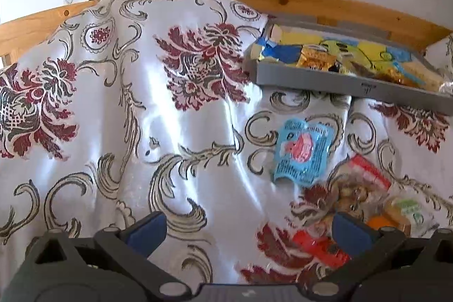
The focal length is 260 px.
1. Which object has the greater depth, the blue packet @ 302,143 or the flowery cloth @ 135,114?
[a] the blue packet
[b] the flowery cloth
[a] the blue packet
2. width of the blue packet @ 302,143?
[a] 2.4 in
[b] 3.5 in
[a] 2.4 in
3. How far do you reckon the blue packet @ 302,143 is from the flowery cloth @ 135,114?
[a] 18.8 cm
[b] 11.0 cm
[a] 18.8 cm
